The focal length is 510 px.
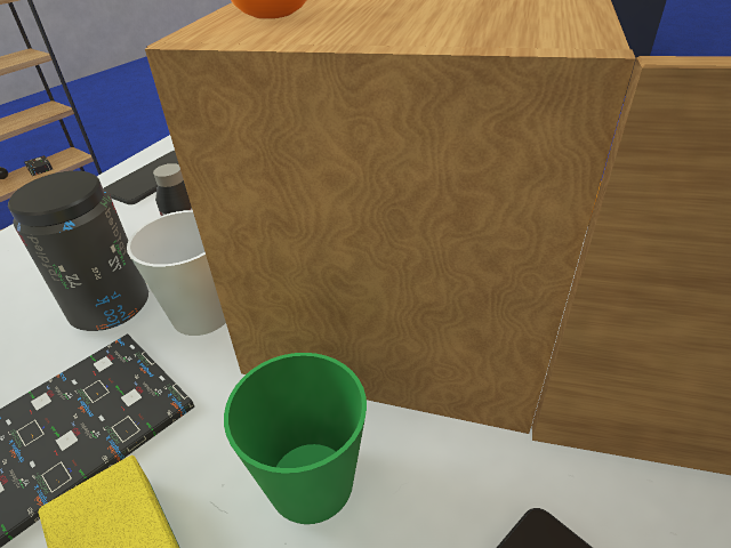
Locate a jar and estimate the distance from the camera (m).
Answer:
(79, 249), 0.453 m

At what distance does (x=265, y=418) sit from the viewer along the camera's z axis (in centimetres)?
36.9

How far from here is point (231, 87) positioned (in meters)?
0.288

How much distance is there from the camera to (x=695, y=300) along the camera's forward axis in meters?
0.292

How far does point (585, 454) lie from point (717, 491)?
8.6 cm

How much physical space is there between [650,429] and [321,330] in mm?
244

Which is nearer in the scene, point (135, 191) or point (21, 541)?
point (21, 541)

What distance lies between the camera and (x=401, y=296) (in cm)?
35.4

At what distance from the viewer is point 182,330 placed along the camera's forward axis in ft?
1.657

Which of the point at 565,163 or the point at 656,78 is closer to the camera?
the point at 656,78

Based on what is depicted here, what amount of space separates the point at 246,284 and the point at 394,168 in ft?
0.526

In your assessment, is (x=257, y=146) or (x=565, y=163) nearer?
(x=565, y=163)

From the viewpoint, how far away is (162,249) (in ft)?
1.664

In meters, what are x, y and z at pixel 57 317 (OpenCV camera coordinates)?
(-0.333, 0.048, 0.536)

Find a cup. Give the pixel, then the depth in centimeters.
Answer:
(182,280), 44.9 centimeters

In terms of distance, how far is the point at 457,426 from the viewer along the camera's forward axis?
0.418 meters

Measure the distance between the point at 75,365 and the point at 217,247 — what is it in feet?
0.720

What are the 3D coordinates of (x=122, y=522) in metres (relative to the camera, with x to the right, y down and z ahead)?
(-0.159, 0.162, 0.326)

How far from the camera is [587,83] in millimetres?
241
